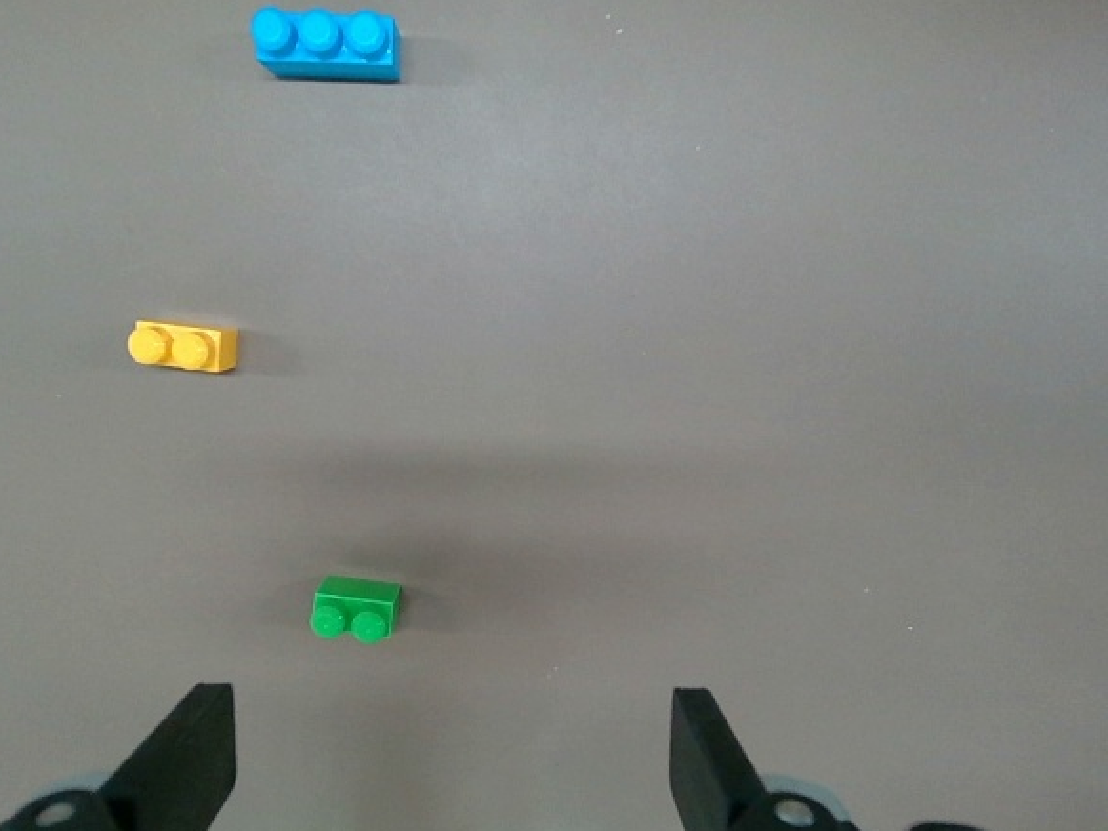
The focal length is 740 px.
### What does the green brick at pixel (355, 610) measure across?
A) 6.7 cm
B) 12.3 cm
A)

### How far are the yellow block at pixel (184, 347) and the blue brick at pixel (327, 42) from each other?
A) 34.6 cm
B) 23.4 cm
B)

